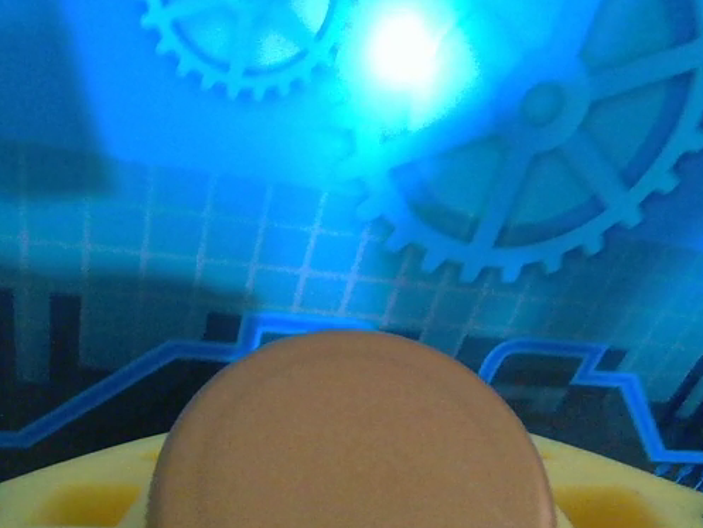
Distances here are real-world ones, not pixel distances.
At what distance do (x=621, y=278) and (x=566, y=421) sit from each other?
0.17 meters

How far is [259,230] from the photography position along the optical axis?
0.38 metres

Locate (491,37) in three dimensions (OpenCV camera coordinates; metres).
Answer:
(0.087, -0.141, 0.341)

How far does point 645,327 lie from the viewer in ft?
1.68

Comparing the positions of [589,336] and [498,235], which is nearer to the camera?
[498,235]

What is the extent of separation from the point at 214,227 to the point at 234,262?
0.103 feet

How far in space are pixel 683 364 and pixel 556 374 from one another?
0.14 m

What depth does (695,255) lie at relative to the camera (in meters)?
0.48

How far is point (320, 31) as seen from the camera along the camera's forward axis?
31.7 centimetres

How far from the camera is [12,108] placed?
302 mm

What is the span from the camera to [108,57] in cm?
30.0

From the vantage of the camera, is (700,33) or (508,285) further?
(508,285)

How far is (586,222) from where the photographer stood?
17.12 inches

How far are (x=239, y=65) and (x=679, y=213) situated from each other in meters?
0.36

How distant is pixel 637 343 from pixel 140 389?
1.457 feet

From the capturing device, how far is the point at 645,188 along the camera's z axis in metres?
0.43

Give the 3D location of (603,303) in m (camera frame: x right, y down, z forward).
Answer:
(0.219, 0.034, 0.485)

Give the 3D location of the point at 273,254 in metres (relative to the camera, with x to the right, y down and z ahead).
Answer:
(-0.056, -0.007, 0.391)

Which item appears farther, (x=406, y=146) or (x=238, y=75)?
(x=406, y=146)

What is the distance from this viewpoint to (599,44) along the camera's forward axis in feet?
1.17

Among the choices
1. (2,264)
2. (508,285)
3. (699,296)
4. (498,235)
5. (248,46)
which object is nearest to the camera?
(248,46)

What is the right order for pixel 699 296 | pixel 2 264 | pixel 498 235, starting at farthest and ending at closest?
pixel 699 296 > pixel 498 235 > pixel 2 264

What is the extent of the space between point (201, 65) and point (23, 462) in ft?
1.18
